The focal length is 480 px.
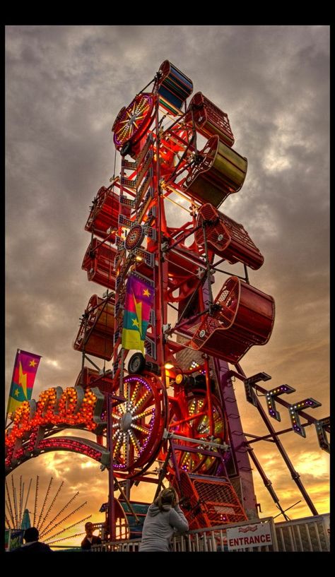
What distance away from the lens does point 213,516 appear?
53.6 ft

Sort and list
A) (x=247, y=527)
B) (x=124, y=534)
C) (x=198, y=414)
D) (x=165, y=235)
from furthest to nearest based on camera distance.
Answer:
(x=165, y=235) > (x=198, y=414) > (x=124, y=534) > (x=247, y=527)

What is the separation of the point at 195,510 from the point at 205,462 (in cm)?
365

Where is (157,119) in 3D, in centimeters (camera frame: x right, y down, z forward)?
(-60, -999, 2825)

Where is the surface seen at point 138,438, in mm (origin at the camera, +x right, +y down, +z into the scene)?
(-1159, 5923, 18969)

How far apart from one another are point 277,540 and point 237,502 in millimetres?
9158

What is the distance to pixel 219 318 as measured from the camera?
19547mm

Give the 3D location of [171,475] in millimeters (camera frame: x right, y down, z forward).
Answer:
(154, 7398, 18953)

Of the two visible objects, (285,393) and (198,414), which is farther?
(198,414)

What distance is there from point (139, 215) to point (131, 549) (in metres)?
18.1

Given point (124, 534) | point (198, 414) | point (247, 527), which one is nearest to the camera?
point (247, 527)

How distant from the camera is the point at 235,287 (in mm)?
19859

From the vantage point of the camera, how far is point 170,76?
30344 mm

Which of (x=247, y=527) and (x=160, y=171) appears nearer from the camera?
(x=247, y=527)

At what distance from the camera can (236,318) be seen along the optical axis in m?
18.9

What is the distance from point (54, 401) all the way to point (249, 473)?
836 cm

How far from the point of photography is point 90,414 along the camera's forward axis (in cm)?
1809

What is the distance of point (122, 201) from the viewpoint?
28.5 metres

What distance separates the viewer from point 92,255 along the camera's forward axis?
30.9 m

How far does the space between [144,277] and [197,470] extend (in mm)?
8703

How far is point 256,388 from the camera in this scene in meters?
19.4

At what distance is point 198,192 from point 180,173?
5.56ft

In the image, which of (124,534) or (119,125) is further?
(119,125)
